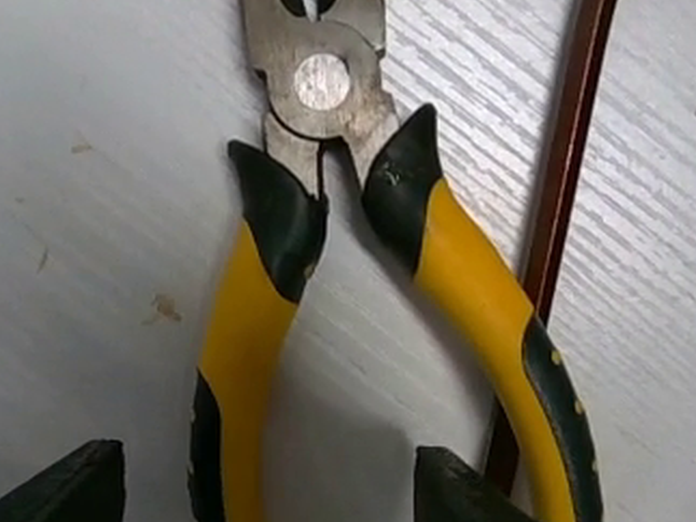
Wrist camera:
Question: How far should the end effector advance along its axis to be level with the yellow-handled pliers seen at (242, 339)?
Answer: about 1.5cm

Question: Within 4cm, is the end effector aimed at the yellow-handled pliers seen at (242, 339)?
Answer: yep

